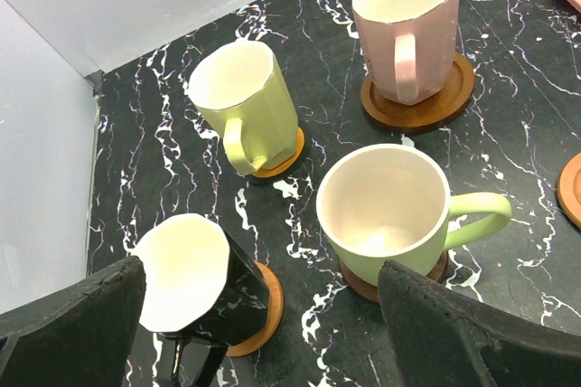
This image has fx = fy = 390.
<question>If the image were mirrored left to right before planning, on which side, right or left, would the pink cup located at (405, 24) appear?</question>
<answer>left</answer>
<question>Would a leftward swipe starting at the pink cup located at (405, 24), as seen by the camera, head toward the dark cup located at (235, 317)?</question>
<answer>yes</answer>
